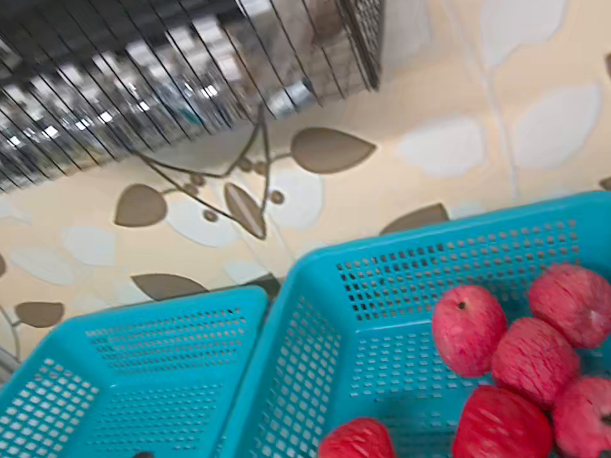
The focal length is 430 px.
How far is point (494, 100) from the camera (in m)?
0.370
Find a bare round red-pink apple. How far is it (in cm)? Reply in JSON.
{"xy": [466, 319], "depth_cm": 38.8}
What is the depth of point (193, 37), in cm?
19.4
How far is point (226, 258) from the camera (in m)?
0.529
